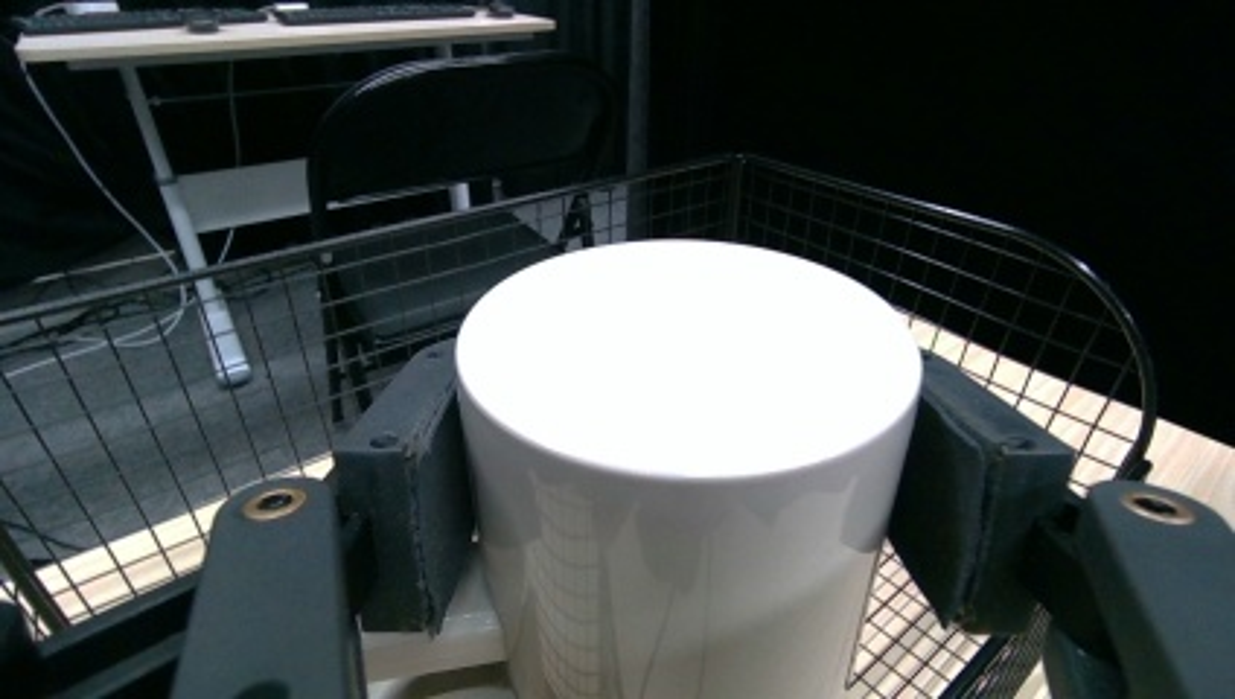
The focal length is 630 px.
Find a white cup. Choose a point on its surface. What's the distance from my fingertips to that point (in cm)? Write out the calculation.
Where the fingertips would meet: pixel (671, 391), depth ~ 11.4 cm
White cup: pixel (691, 371), depth ~ 6.6 cm
Forward = object depth - fingertip depth = 6.6 - 11.4 = -4.8 cm
Right of the fingertips ~ -0.2 cm
Down from the fingertips ~ -0.5 cm
Straight-line distance = sqrt(forward**2 + right**2 + down**2) = sqrt((-4.8)**2 + (-0.2)**2 + (-0.5)**2) = 4.8 cm
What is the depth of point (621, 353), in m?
0.069
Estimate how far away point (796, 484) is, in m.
0.056
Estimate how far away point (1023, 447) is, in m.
0.069
